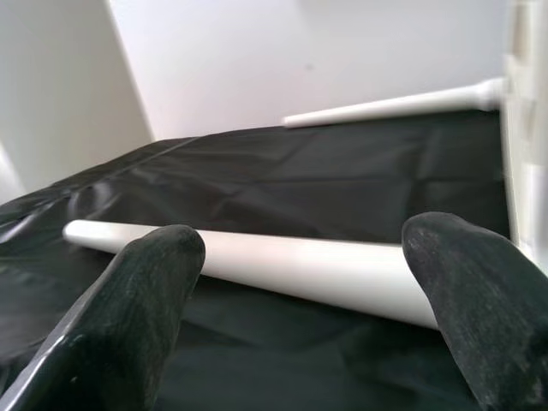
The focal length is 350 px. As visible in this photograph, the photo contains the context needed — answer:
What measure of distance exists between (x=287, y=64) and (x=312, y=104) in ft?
0.34

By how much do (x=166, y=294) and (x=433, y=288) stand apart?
6.2 cm

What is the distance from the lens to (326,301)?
0.21 meters

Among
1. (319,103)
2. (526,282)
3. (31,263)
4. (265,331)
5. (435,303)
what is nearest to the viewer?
(526,282)

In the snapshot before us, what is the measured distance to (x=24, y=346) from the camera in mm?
237

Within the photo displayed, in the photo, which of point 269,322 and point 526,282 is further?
point 269,322

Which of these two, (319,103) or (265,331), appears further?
(319,103)

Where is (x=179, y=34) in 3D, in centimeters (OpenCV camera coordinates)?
(-22.9, -40.0, 83.8)

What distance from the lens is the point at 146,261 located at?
7.2cm

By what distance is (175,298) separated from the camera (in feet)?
0.27

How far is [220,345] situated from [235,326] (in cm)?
1.7

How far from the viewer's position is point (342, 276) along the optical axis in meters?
0.20

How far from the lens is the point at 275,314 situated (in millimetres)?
225

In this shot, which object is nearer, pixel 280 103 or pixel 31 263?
pixel 31 263

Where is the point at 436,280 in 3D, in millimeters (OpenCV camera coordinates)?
(38, 19, 82)

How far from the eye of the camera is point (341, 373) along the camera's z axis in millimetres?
176

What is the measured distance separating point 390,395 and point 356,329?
0.04 m

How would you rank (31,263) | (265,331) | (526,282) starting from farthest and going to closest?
1. (31,263)
2. (265,331)
3. (526,282)

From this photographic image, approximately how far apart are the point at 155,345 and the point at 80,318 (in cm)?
1.7

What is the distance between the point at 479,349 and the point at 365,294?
126 mm

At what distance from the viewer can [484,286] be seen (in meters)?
0.07

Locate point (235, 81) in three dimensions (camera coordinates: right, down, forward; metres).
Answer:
(-0.092, -0.280, 0.821)

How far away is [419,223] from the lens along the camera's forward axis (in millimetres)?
91
